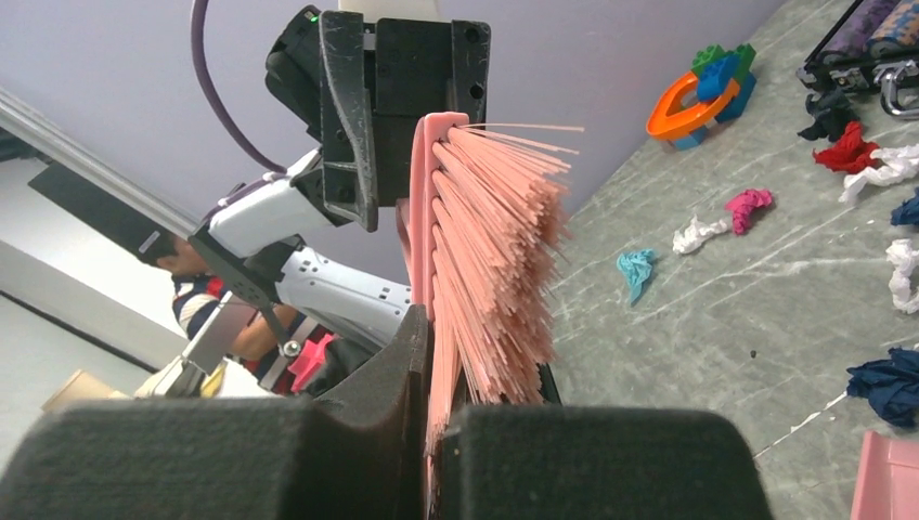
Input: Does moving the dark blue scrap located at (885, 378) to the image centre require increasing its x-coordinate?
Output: no
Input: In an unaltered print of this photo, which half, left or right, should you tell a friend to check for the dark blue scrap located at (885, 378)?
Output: right
